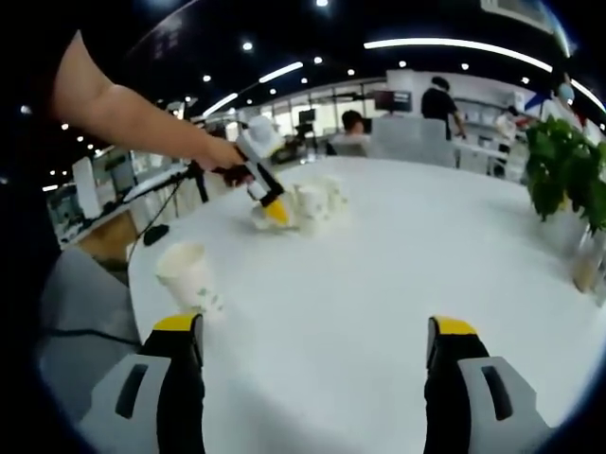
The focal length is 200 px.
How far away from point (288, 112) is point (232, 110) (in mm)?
1798

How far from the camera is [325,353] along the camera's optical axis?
0.568ft

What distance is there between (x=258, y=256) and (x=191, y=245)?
14.2 cm

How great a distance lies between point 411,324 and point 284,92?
6.556 meters

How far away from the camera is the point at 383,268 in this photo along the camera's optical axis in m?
0.276

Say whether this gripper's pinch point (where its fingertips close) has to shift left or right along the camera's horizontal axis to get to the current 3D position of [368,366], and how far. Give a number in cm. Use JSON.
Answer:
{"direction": "right", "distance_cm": 4.2}

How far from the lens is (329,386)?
14.0 cm

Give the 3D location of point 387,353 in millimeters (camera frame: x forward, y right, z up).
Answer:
(162, 74, -122)

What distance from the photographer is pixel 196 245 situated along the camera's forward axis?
0.688 feet

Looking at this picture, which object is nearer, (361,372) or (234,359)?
(361,372)

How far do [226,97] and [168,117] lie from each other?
20.520 ft

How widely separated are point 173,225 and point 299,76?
20.251ft

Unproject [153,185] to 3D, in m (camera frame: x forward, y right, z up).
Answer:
(0.506, -0.532, 0.150)

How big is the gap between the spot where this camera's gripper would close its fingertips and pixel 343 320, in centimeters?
9.6

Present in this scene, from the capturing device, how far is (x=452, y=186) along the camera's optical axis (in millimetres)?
566

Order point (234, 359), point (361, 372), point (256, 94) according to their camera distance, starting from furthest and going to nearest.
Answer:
1. point (256, 94)
2. point (234, 359)
3. point (361, 372)

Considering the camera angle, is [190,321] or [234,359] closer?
[190,321]

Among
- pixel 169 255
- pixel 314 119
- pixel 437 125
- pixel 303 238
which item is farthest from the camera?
pixel 314 119

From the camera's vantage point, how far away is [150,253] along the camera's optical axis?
0.391 metres

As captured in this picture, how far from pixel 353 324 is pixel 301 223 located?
23.5cm

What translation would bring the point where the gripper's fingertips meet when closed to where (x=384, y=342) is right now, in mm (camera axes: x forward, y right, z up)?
(45, 63, -60)

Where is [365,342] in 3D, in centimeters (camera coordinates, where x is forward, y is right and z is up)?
(17.7, 5.5, -11.5)

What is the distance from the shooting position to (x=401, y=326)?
0.185 m

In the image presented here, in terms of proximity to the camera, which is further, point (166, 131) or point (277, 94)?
point (277, 94)

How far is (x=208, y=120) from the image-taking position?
16.675 feet

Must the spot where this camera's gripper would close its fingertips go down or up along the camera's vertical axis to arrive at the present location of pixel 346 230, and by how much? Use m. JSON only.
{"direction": "up", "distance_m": 0.055}

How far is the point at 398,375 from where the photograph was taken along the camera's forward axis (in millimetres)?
136
